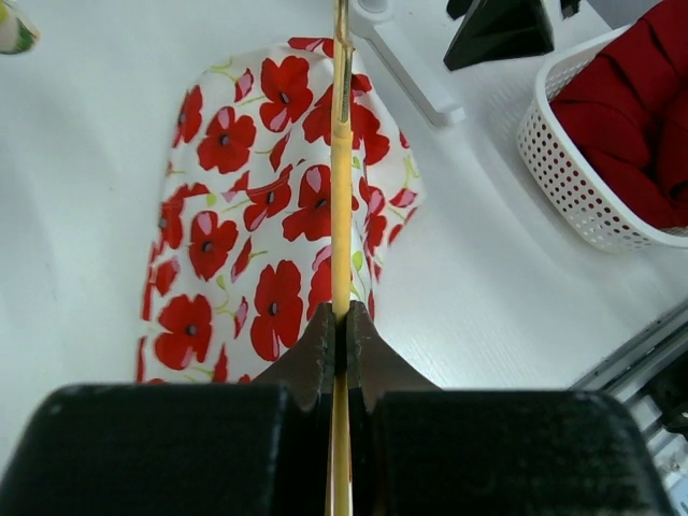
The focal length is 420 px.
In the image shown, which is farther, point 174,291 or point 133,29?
point 133,29

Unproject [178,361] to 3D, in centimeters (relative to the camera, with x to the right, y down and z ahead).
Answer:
(-13.3, 8.7, 34.1)

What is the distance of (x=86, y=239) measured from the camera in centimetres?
37.6

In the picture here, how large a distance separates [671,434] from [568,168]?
0.922 ft

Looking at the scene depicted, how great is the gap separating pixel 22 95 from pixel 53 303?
22.5cm

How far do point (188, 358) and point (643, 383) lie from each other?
44.3 cm

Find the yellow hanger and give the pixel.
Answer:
(342,215)

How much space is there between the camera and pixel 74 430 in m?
0.031

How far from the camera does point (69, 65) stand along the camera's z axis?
0.441m

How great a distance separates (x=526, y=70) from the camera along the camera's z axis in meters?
0.549

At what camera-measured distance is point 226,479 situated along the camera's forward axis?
0.095 feet

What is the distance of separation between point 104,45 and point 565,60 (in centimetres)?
50.4

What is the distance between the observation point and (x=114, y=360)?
0.344 meters

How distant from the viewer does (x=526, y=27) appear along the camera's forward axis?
28.7 cm

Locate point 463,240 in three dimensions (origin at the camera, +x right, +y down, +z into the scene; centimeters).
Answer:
(13.0, -1.7, 43.7)

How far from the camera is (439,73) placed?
0.520 meters

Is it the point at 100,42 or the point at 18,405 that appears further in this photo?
the point at 100,42

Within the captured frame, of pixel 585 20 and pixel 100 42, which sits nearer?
pixel 100 42
